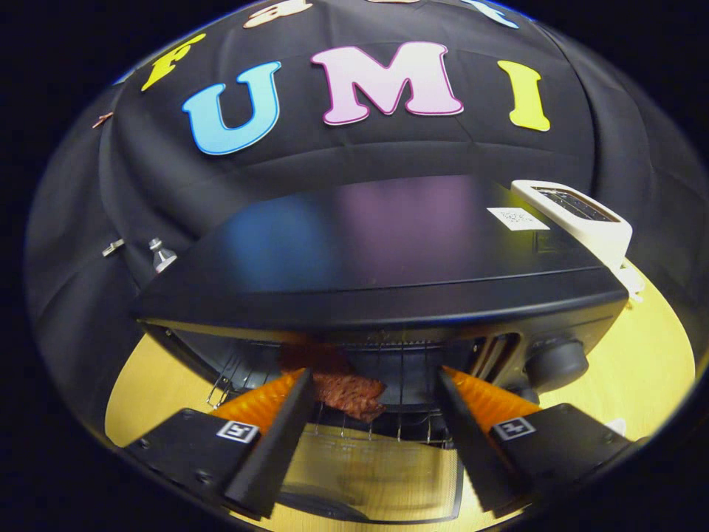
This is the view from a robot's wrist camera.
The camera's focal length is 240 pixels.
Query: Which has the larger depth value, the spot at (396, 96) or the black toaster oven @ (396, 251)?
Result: spot at (396, 96)
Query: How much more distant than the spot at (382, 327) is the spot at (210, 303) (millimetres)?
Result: 32
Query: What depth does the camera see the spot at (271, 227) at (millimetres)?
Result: 190
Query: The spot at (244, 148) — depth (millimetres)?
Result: 529
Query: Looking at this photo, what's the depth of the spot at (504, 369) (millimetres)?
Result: 98
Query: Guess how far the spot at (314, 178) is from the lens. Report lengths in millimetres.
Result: 574
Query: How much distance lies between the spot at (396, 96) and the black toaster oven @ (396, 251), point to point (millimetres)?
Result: 564
